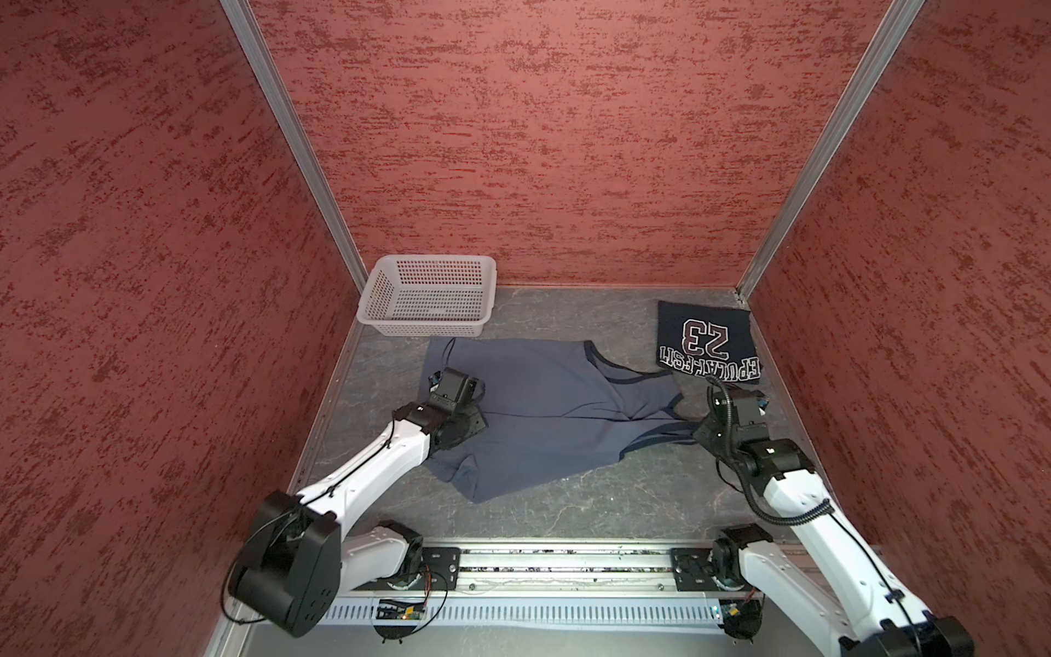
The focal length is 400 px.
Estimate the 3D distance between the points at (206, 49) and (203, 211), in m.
0.280
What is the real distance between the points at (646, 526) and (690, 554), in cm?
9.1
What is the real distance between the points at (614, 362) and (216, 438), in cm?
85.8
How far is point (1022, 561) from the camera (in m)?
0.553
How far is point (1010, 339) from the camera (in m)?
0.571
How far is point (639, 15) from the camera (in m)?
0.731
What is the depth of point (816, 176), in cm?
96.6
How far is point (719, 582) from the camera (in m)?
0.729
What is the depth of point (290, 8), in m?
0.730
